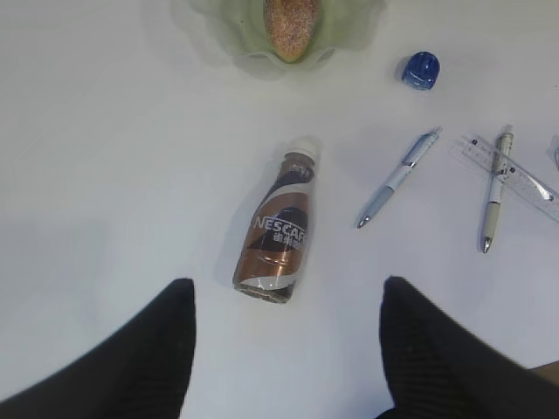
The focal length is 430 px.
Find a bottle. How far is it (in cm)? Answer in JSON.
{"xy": [271, 261], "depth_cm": 38.6}
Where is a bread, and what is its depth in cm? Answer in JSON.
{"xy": [290, 19], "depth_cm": 46.0}
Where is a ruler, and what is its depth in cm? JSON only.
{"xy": [478, 150], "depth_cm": 47.8}
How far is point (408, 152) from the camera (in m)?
0.478
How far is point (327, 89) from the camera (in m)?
0.499
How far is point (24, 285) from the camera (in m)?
0.438
